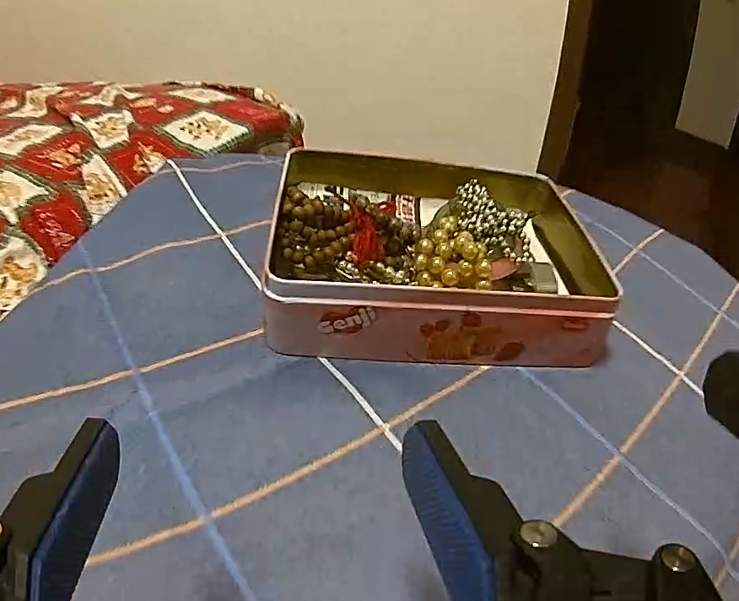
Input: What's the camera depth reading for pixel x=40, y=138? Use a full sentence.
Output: The z-distance from the camera to pixel x=40, y=138 is 44.3 cm.
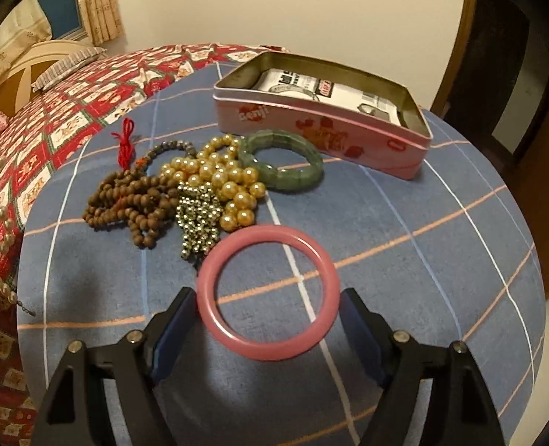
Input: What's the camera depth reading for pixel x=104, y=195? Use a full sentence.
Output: The z-distance from the camera to pixel x=104, y=195 is 13.5 cm.
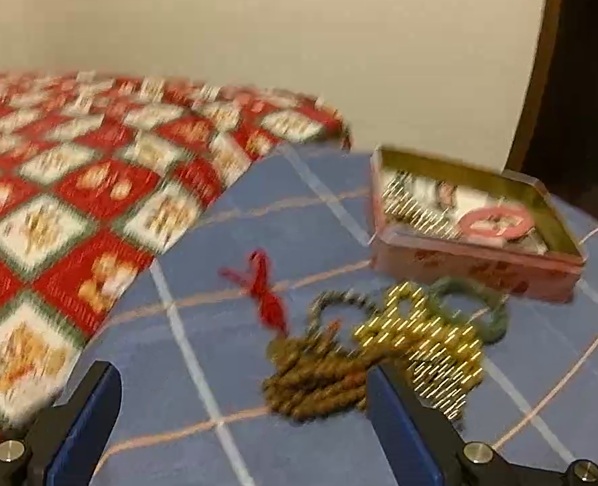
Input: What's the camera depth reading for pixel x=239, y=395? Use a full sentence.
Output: The z-distance from the camera to pixel x=239, y=395 is 21.8 cm.
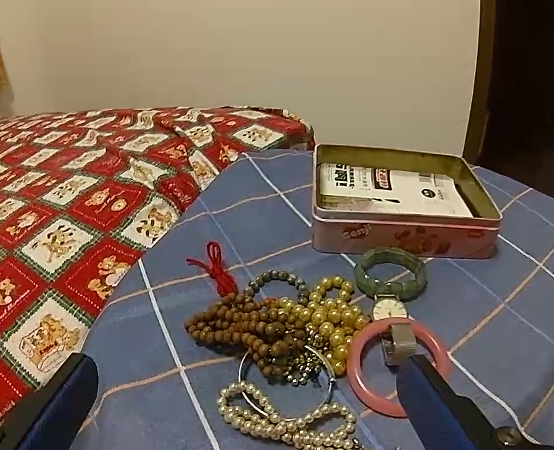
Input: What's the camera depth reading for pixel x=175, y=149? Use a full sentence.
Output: The z-distance from the camera to pixel x=175, y=149 is 56.2 cm.
